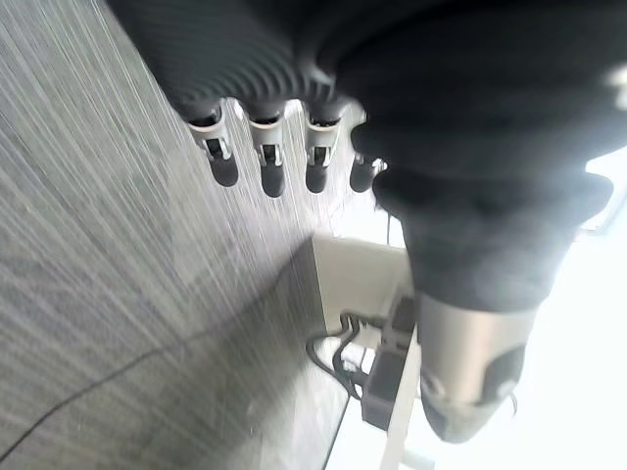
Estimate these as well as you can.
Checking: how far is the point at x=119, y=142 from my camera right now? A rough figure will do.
67cm
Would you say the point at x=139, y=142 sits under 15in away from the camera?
no
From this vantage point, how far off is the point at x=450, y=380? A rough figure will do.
7cm
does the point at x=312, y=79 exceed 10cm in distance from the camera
no
